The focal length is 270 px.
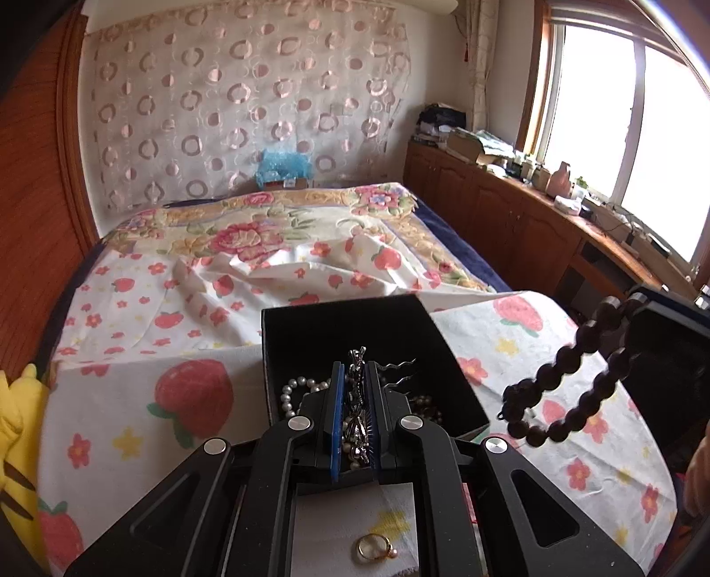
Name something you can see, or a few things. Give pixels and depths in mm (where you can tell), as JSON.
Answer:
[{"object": "gold ring", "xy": [375, 547]}, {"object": "yellow plush", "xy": [16, 426]}, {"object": "silver hair comb", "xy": [357, 400]}, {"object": "black open box", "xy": [337, 324], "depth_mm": 213}, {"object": "pearl string", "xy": [295, 393]}]

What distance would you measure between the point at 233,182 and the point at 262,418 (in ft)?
6.089

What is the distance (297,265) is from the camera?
0.706 m

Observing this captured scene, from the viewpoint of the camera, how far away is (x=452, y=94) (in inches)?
63.51

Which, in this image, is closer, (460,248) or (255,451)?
(255,451)

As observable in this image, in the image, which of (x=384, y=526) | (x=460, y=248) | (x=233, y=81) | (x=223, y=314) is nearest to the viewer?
(x=384, y=526)

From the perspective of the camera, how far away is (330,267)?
2.239 ft

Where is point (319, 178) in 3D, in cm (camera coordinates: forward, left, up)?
(181.1, 25.4, 88.9)

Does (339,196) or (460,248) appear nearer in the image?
(460,248)

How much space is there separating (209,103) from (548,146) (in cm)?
223.6

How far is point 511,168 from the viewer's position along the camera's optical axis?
1.362 m

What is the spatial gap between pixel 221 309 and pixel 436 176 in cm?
167.4

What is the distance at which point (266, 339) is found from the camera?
0.188 meters

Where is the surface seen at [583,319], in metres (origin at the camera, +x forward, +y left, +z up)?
(1.174, -1.333, -0.101)

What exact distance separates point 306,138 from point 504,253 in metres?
1.464

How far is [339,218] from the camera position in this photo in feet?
3.458

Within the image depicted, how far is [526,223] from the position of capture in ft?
3.722

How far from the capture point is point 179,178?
1.413 metres
